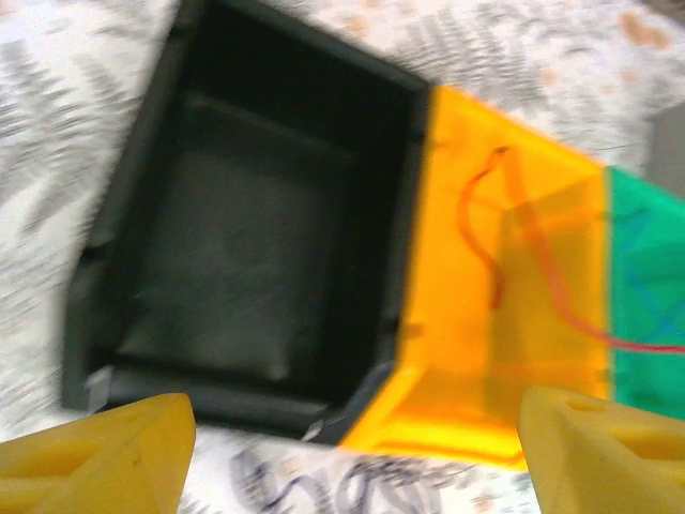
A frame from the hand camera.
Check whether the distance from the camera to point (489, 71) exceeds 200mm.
yes
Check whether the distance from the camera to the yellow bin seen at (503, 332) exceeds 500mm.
no
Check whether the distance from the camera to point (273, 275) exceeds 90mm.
yes
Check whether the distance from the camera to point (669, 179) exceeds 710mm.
no
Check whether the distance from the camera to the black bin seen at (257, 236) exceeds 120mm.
yes
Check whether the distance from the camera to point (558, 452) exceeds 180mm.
no
